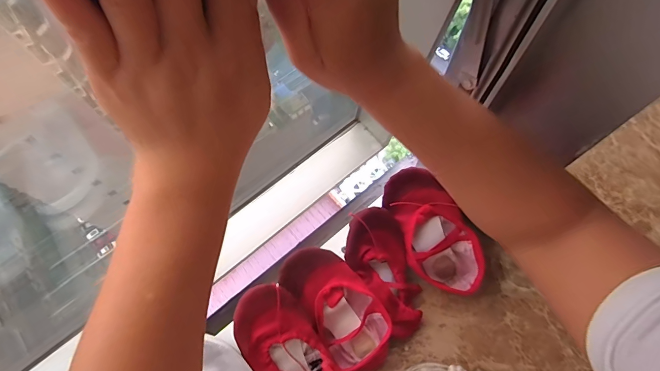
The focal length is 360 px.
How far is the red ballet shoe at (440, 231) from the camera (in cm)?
44.4
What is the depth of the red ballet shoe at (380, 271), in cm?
44.1
